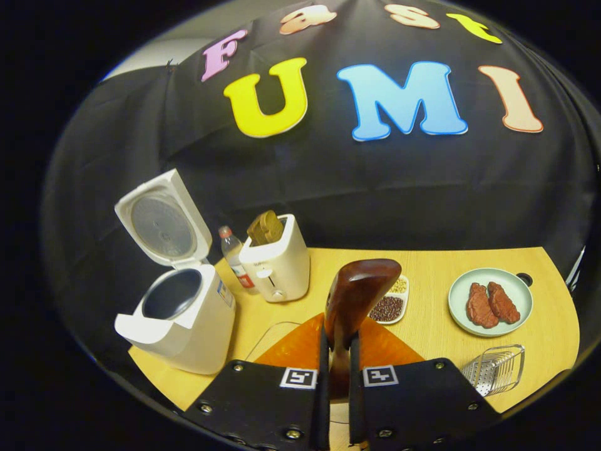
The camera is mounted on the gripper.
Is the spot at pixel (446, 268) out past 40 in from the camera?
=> No.
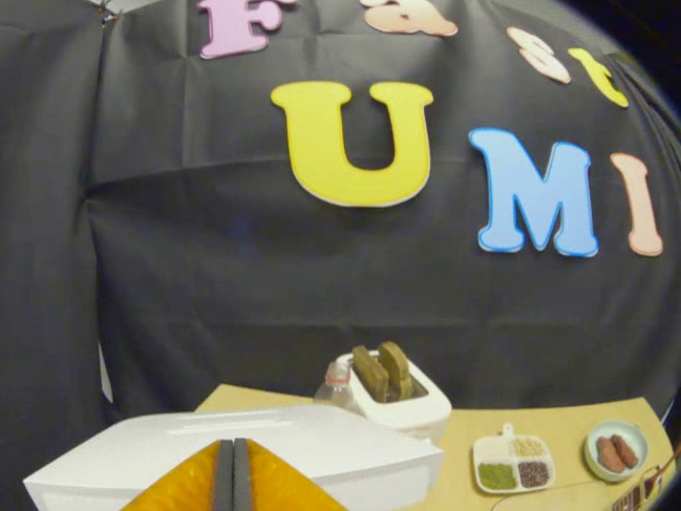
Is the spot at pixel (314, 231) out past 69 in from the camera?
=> No.
